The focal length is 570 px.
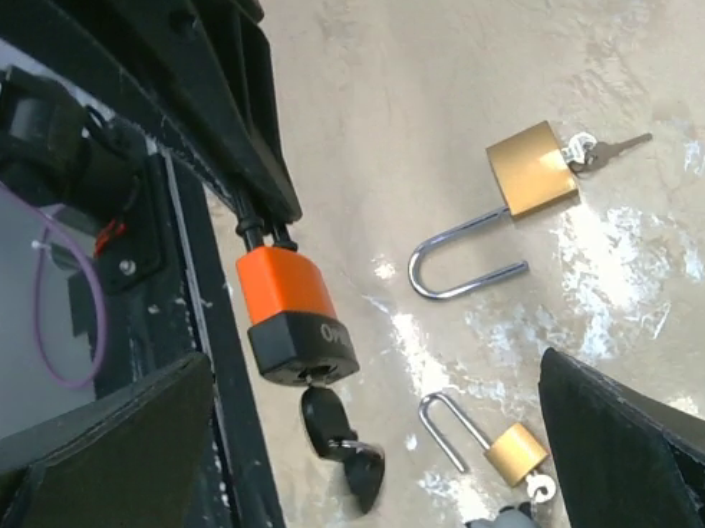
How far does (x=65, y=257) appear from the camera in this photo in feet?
1.87

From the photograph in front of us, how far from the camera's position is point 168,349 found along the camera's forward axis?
47.7 centimetres

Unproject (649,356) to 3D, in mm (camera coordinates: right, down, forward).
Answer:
(172, 54, 316)

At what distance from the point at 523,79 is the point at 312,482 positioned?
32.6 cm

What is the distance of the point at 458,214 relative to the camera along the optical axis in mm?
402

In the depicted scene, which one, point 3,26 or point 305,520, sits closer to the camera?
point 3,26

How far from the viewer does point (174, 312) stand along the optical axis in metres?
0.49

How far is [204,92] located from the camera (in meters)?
0.19

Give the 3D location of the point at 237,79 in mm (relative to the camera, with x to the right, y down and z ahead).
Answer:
(-41, -67, 210)

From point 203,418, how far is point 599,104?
34.8 cm

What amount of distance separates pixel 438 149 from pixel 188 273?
0.24 meters

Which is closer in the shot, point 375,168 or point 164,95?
point 164,95

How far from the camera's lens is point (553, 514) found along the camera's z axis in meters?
0.31

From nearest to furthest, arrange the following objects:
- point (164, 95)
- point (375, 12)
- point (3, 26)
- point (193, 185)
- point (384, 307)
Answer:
point (3, 26) → point (164, 95) → point (384, 307) → point (375, 12) → point (193, 185)

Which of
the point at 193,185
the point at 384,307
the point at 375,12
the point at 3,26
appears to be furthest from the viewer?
the point at 193,185

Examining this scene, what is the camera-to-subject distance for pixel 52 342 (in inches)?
21.30

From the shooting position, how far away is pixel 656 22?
381 millimetres

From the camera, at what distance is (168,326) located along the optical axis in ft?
1.59

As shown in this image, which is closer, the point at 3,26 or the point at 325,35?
the point at 3,26

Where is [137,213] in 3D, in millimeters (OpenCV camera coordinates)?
(-201, -47, 541)

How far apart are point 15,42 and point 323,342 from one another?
0.12 meters

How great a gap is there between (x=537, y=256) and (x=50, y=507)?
33.4cm

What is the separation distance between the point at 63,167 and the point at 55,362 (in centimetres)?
18.9
